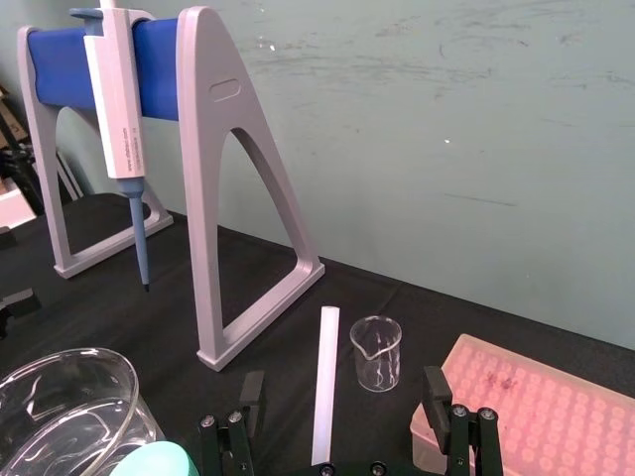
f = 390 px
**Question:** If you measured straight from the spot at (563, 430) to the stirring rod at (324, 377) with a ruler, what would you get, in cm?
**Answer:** 16.1

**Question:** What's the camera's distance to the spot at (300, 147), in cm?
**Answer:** 75.3

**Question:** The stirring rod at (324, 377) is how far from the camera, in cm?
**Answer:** 15.7

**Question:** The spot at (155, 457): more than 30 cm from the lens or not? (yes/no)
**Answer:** No.

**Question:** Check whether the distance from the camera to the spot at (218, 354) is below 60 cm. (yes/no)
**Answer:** Yes.

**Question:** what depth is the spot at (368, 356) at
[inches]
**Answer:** 11.3

